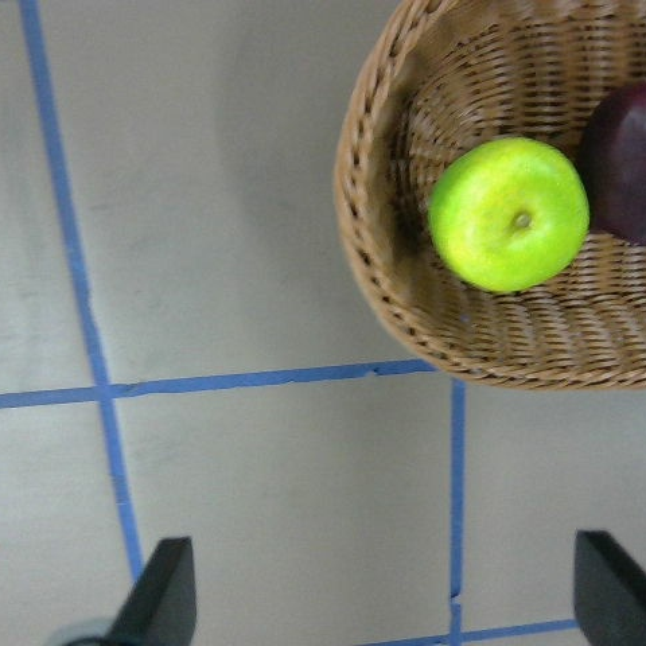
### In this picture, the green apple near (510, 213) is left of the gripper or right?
right

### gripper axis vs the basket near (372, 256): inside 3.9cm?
No.

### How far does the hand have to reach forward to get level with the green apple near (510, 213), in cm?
16.9

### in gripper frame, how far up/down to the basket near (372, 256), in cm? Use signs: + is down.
-7.4

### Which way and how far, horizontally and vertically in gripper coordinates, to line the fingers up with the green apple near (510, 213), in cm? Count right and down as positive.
7.7, -9.5

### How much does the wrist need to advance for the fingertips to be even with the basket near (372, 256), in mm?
175

